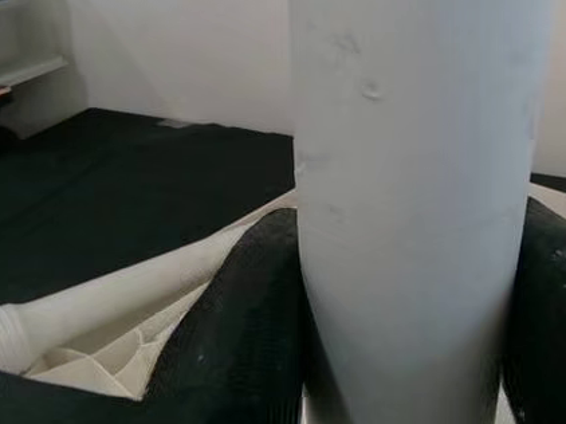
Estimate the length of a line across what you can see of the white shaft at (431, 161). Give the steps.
Physical size ≈ 2.9 cm
Edge pixels: (297, 161), (530, 161)
Apparent size = 530 − 297 = 233 px
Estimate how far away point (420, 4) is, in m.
0.06
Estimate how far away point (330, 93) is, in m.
0.06
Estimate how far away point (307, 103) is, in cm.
6.5
